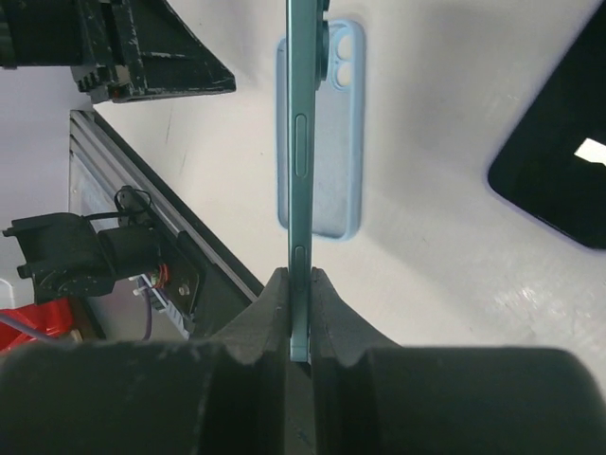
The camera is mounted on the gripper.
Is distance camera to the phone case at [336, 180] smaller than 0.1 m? No.
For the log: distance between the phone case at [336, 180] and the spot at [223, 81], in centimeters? About 11.1 cm apart.
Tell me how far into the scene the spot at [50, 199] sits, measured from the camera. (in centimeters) Maybe 67.0 cm.
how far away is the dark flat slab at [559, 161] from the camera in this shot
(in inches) Close to 6.9 in.
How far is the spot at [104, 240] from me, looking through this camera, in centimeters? I'd say 40.7 cm.
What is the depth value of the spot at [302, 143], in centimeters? It's roughly 10.2 cm from the lens.
